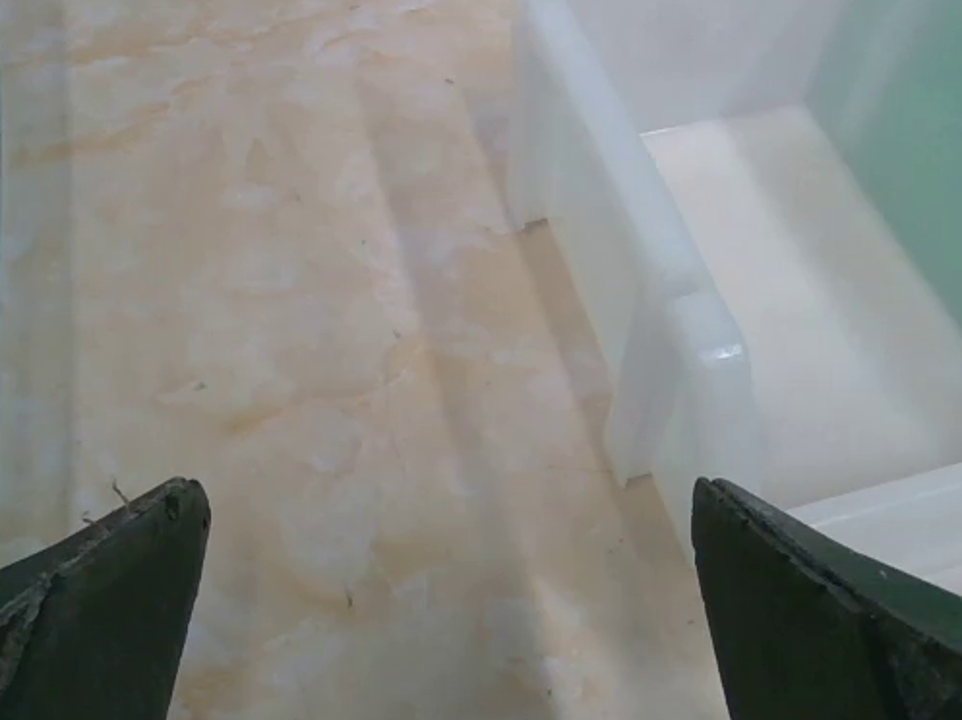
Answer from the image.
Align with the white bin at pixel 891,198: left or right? Right
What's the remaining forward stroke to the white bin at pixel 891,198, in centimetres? Around 12.3 centimetres
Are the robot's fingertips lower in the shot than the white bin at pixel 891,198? Yes
